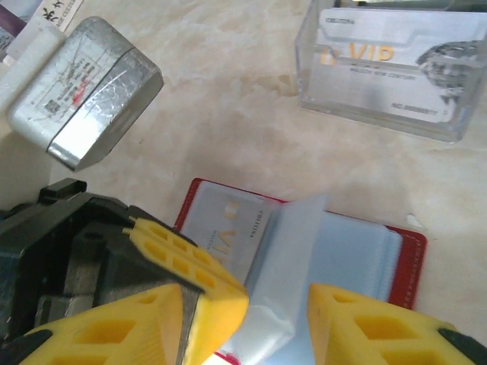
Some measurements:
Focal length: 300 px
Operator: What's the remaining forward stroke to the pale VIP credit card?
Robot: about 9.9cm
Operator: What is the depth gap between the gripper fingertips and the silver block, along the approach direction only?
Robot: about 2.1cm
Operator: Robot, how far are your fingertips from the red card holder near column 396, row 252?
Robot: about 10.2cm
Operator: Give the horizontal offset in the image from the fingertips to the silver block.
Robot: left by 4.5cm
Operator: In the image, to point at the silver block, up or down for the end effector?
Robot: up
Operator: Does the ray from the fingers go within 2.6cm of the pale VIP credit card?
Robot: no
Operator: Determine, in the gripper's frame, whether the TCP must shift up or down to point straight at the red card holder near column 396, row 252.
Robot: down
